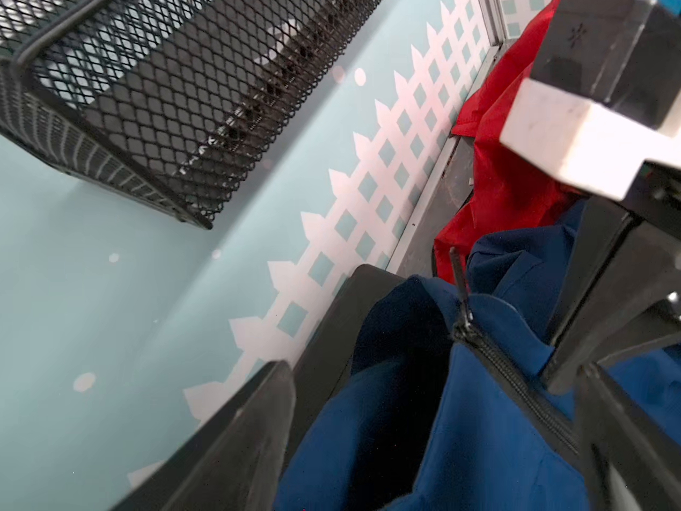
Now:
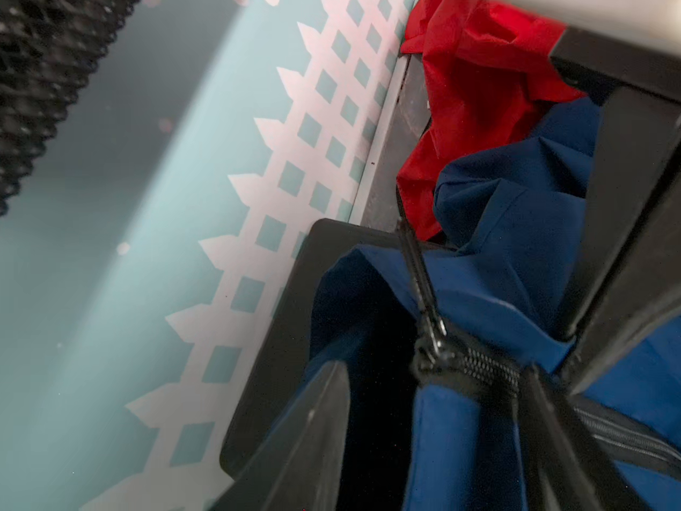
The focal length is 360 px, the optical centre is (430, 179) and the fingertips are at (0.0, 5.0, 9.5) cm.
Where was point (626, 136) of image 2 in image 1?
[594, 222]
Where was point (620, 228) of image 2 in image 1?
[587, 277]
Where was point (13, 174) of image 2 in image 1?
[237, 178]
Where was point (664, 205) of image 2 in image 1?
[611, 266]
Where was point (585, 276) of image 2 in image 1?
[565, 305]
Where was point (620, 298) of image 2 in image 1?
[582, 321]
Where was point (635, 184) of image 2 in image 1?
[597, 251]
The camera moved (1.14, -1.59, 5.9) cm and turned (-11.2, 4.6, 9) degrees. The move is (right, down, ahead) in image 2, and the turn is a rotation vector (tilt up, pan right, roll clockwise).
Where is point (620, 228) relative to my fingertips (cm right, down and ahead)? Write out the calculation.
Same point in image 1: (587, 277)
Lens distortion: small, but non-square pixels can throw off triangulation
Depth by eye ~ 9.1 cm
Right of the camera = (x - centre x) * depth / focal length = (620 - 430) * 9.1 / 360 = 4.8 cm
Down from the camera = (y - centre y) * depth / focal length = (228 - 179) * 9.1 / 360 = 1.2 cm
From the fingertips = (right, down, depth) - fingertips = (4.8, 1.2, 9.1) - (0.0, 5.0, 9.5) = (4.8, -3.8, -0.4) cm
If I closed now, would that point be between the fingertips? no
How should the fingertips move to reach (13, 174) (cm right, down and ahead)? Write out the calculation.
Same point in image 1: (237, 178)
Lens distortion: small
With the camera's turn undone = (237, 178) rotated by (11.2, -4.6, -9) degrees = (192, 140)
Parallax in x = 192 - 13 = 179 px
Pixels from centre = 192 - 430 = -238 px
Depth = (focal length * move right - pixels from centre * move ahead) / parallax = (360 * 1.14 - (-238) * 5.9) / 179 = (410.4 - (-1404.2)) / 179 = 1814.6 / 179 = 10.1 cm
Right of the camera = (x - centre x) * depth / focal length = (13 - 430) * 10.1 / 360 = -11.7 cm
Down from the camera = (y - centre y) * depth / focal length = (174 - 179) * 10.1 / 360 = -0.1 cm
From the fingertips = (right, down, depth) - fingertips = (-11.7, -0.1, 10.1) - (0.0, 5.0, 9.5) = (-11.7, -5.1, 0.6) cm
If I closed now, would that point be between the fingertips? no
